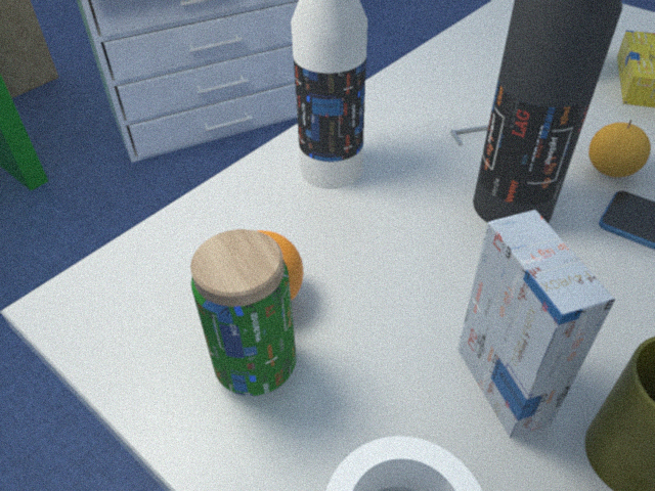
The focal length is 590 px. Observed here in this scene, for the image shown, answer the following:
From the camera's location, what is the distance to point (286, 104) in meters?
1.93

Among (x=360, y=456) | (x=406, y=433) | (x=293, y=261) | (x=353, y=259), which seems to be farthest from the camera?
(x=353, y=259)

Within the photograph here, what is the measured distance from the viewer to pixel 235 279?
41.9 cm

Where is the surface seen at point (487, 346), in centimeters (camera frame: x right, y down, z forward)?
(12.7, 8.0, 47.2)

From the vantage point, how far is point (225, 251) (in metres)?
0.44

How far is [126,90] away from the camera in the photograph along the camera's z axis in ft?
5.48

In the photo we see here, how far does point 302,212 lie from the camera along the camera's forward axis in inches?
26.35

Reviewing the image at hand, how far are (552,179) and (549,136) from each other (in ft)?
0.19

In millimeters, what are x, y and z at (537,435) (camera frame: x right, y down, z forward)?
(169, 152, 476)

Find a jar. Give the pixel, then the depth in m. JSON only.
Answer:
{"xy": [245, 310], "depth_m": 0.422}

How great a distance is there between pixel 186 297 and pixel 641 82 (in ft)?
2.12

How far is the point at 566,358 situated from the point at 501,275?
0.07 meters

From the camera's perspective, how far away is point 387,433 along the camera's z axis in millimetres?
480

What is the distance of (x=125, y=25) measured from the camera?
5.097ft

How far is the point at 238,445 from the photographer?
18.68 inches

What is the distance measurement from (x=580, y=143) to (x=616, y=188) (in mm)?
90

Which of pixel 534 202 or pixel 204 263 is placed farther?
pixel 534 202

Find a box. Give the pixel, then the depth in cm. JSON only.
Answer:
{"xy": [529, 320], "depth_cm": 40.0}

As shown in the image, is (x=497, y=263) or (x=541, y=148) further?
(x=541, y=148)
